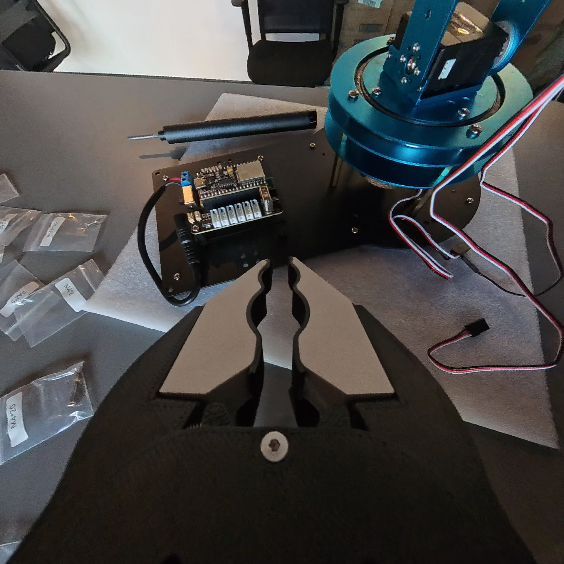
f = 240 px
Measured from the camera, the farther of the spot at pixel (169, 375) and the black electric screwdriver @ (232, 129) is the black electric screwdriver @ (232, 129).
A string stretched from the black baseplate @ (311, 213) to the black connector @ (476, 328) would measure 14.3 centimeters.
The image puts the circuit board @ (235, 195) at a depth of 17.3 centimeters.
The camera is separated from the round turntable @ (412, 131) by 13.1 centimeters.
Looking through the camera, the white foam sheet @ (397, 305) is about 17.0 centimeters away.
